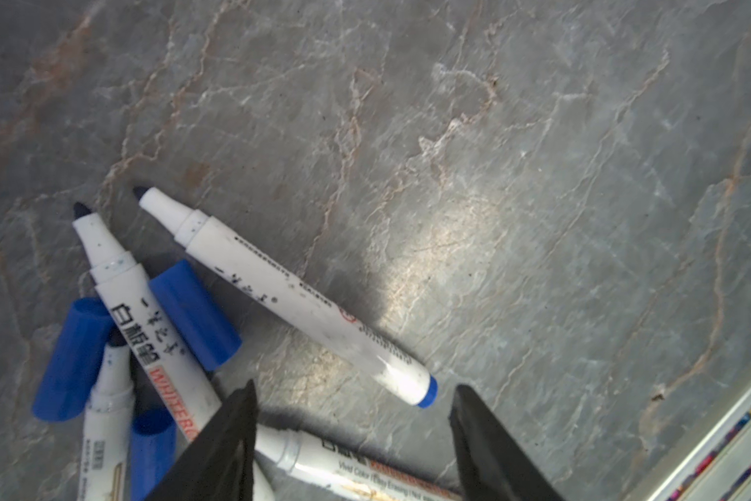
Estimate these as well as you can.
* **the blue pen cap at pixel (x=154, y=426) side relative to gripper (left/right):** left
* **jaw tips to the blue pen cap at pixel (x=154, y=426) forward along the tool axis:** 1.2 cm
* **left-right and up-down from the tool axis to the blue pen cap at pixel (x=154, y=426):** left by 6.5 cm, then down by 2.3 cm
